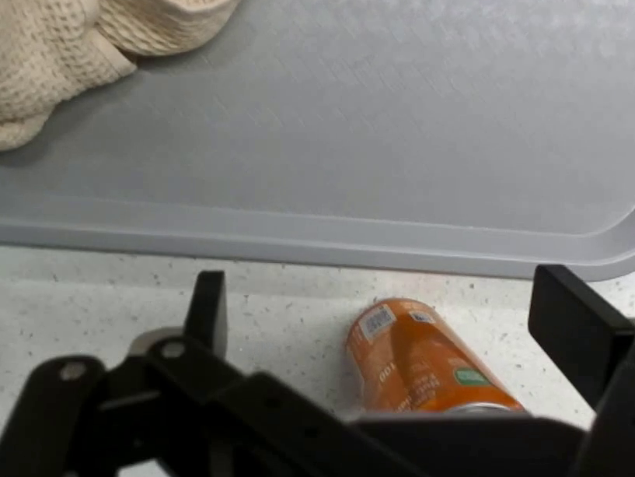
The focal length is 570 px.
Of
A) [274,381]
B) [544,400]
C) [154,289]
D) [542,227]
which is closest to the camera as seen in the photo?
[274,381]

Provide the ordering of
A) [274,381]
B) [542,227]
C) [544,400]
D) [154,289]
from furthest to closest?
[544,400] → [542,227] → [154,289] → [274,381]

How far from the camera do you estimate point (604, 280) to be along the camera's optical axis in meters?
0.32

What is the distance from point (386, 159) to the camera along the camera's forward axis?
28.4cm

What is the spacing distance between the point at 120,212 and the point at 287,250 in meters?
0.08

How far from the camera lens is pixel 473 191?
29.5cm

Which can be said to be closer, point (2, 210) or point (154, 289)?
point (2, 210)

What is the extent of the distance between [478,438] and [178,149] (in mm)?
212

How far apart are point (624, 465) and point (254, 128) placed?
221mm

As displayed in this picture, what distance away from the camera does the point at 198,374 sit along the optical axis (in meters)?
0.10

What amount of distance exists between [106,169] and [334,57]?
0.12m

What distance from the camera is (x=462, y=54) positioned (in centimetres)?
27.6

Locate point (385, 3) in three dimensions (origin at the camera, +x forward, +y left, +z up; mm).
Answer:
(265, -31, 109)

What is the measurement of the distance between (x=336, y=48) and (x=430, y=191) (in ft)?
0.28

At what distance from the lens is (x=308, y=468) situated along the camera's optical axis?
77 millimetres

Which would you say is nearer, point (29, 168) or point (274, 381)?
point (274, 381)

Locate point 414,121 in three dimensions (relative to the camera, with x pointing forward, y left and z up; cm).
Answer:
(28.1, -4.7, 5.7)

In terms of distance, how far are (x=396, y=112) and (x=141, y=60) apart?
0.12 meters

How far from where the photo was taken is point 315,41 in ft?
0.87

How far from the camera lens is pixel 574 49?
284mm

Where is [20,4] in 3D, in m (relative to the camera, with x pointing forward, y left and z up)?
(0.203, 0.112, 0.088)

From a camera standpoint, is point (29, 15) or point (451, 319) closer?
point (29, 15)

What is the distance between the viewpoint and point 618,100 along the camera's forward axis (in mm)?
294
